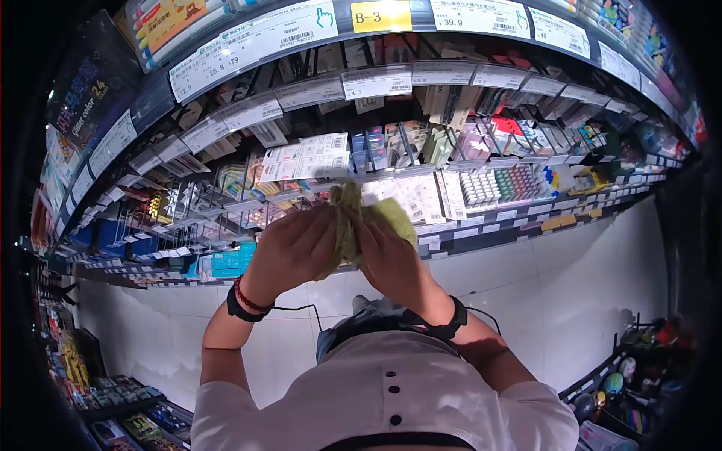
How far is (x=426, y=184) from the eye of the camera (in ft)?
2.363

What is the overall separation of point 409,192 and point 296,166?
38.4 cm

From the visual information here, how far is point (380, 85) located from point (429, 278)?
247 mm

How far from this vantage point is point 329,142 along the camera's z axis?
1.593 feet

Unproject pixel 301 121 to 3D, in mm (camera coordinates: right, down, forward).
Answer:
(-206, -322, 644)

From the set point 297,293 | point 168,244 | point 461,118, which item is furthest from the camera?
point 297,293

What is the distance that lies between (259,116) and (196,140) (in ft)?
0.349

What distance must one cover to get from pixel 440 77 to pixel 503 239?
4.073ft

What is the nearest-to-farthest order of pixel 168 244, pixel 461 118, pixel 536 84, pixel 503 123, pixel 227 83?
1. pixel 536 84
2. pixel 227 83
3. pixel 461 118
4. pixel 503 123
5. pixel 168 244

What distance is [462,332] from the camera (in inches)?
11.70

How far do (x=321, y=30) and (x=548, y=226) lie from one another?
161.8 cm

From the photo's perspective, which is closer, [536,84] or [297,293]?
[536,84]

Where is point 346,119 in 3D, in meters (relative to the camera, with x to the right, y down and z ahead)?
(-0.058, -0.288, 0.574)

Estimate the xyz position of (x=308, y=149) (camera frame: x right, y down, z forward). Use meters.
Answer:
(-0.133, -0.171, 0.489)

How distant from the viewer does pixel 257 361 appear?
3.802ft

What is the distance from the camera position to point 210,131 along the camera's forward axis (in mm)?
240

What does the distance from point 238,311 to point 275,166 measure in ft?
1.154

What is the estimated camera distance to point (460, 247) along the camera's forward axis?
1.230 m

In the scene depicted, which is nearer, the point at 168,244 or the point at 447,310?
the point at 447,310

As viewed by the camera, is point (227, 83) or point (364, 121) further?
point (364, 121)

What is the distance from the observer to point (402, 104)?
61.3 centimetres

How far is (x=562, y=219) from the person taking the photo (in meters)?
1.183

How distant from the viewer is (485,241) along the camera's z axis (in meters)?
1.229
